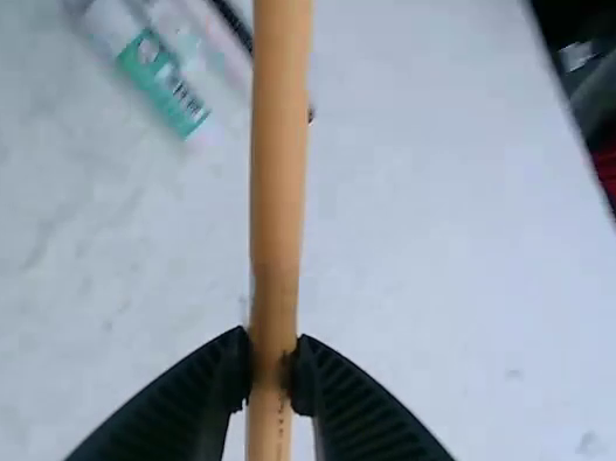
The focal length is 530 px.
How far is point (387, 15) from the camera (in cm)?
34.5
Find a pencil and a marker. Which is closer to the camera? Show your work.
Pencil: pixel (278, 172), depth: about 11.4 cm
Marker: pixel (158, 68), depth: about 27.7 cm
Compare the depths: 11.4 < 27.7
Closer to the camera: pencil
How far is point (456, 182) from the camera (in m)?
0.396
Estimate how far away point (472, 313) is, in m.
0.420
